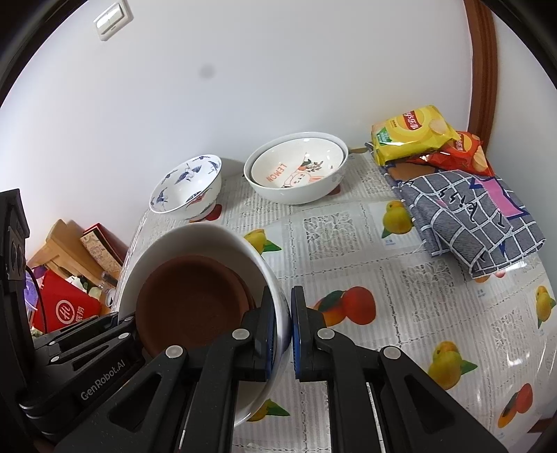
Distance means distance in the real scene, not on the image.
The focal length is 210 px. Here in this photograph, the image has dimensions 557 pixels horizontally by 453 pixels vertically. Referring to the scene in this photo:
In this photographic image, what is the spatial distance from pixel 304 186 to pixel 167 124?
0.355 m

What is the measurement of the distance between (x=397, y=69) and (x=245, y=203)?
1.491 ft

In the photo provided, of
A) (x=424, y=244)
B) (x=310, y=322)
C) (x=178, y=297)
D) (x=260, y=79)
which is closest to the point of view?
(x=310, y=322)

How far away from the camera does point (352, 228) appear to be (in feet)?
1.067

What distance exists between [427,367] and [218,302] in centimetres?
24.7

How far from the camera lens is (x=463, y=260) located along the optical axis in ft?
0.635

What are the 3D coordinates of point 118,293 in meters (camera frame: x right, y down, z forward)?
(-0.373, 0.126, 0.369)

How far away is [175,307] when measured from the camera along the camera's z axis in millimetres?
115

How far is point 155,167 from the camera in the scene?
0.468 meters

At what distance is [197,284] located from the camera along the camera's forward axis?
0.122 m

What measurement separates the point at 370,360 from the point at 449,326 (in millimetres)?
231

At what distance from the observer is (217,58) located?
0.969 ft

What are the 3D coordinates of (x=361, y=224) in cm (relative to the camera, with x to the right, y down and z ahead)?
(12.4, -2.1, 32.5)

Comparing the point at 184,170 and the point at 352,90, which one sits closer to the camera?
the point at 352,90

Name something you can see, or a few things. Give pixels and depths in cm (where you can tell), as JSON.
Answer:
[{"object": "folded grey checked cloth", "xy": [467, 216], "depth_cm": 24.5}, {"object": "brown dish", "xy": [191, 307], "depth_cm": 11.9}, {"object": "red chip bag", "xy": [463, 155]}, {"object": "yellow chip bag", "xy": [411, 134], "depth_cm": 31.8}, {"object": "red package", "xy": [66, 310]}]

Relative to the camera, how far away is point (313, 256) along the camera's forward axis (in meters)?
0.313

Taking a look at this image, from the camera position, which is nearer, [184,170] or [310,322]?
[310,322]

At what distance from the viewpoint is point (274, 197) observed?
349 mm
